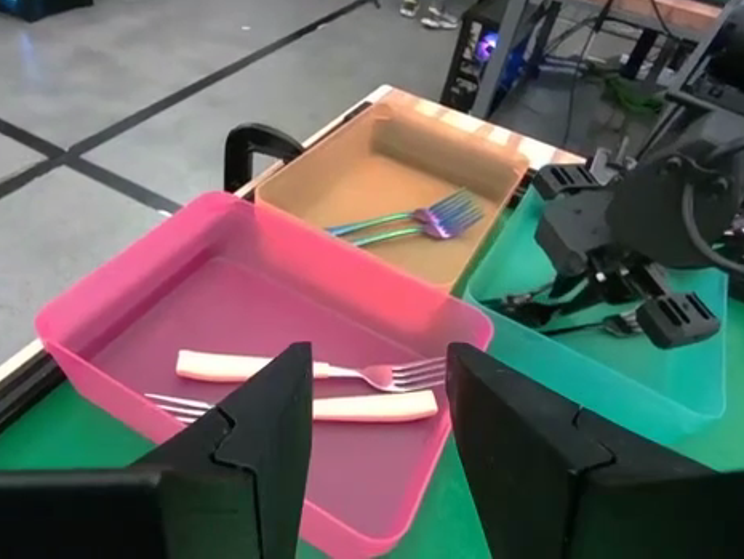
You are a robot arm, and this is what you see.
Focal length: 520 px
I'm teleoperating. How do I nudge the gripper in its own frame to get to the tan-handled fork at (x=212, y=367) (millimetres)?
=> You'd move 98 millimeters to the left, 133 millimeters down and 229 millimeters forward.
